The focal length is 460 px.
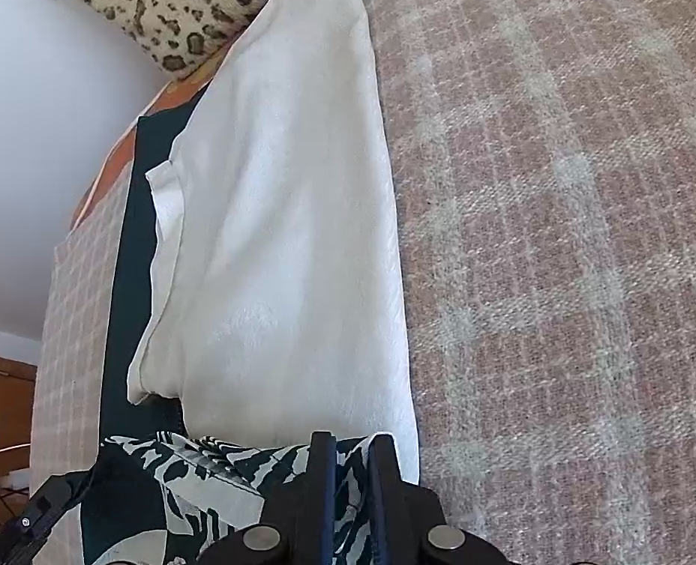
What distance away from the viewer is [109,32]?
17.04 inches

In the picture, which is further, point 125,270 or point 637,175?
point 125,270

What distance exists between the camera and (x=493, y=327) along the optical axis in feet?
0.425

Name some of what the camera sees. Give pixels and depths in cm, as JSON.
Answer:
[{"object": "white garment", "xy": [289, 188], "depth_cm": 21.6}]

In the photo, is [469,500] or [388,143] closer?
[469,500]

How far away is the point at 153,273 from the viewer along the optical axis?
0.277 meters

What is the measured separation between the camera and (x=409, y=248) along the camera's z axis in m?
0.160

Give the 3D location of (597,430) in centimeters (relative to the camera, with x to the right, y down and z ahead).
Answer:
(6.3, 3.6, 10.1)

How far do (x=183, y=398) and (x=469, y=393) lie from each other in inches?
5.06

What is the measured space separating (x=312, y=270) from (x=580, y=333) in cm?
10.7

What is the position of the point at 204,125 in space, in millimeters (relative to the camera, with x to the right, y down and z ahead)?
(-93, -105, 284)

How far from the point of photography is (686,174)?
0.339ft

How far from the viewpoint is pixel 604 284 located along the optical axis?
112 millimetres

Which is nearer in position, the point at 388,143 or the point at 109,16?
the point at 388,143

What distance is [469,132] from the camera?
0.159m

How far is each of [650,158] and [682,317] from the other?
0.048 metres

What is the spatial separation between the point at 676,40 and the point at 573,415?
0.428 feet

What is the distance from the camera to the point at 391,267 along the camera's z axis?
15.9 cm
